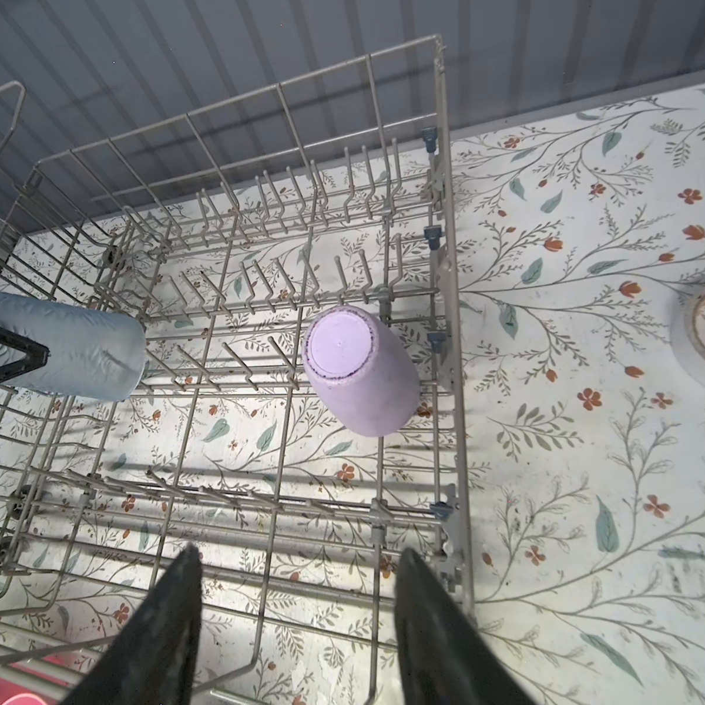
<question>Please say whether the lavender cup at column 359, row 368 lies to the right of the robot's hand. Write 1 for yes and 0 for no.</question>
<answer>1</answer>
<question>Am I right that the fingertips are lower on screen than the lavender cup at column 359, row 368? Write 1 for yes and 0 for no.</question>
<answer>1.</answer>
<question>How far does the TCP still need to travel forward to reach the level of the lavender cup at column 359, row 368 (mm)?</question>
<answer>Around 145 millimetres forward.</answer>
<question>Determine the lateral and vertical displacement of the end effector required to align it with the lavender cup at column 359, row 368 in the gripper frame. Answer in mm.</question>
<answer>Shift 40 millimetres right and 33 millimetres down.</answer>
